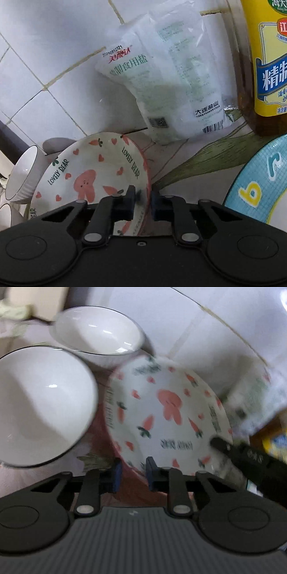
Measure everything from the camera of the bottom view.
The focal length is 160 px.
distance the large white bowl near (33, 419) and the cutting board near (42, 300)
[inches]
about 8.5 inches
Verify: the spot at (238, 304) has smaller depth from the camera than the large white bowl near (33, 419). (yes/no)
no
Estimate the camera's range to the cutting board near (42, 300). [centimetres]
about 16.9 centimetres
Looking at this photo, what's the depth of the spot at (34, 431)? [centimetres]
about 13.6 centimetres
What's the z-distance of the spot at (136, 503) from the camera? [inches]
about 6.2 inches
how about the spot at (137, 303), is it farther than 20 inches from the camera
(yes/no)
no
